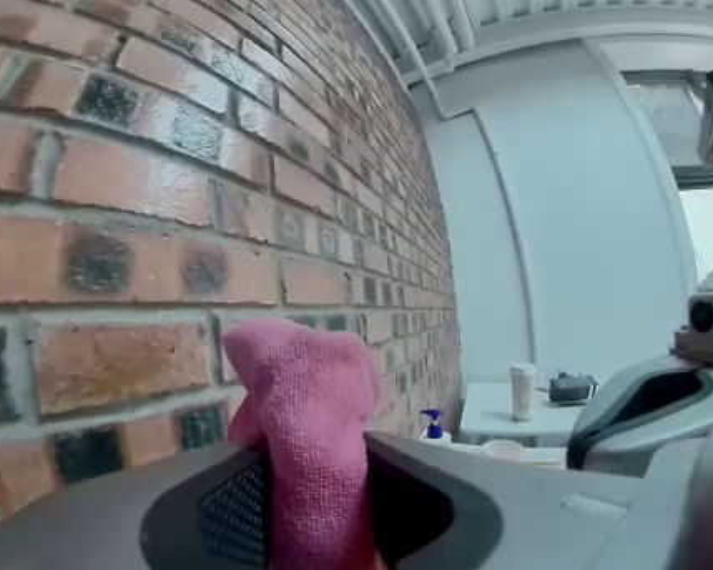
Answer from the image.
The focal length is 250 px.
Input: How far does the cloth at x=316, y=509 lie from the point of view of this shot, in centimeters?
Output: Close to 6.9cm.
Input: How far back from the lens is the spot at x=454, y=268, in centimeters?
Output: I'd estimate 139.7cm.
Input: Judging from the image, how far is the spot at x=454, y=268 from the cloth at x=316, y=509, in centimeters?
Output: approx 145.0cm
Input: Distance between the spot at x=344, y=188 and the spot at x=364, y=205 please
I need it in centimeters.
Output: Around 7.0cm, point to point.
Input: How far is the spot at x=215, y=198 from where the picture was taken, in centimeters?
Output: 18.4cm or so.
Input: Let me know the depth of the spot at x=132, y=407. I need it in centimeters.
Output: I'd estimate 10.3cm.
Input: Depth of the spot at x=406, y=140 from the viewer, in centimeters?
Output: The spot at x=406, y=140 sits about 95.2cm away.
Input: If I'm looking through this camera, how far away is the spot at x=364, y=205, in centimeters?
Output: Depth: 45.8cm.
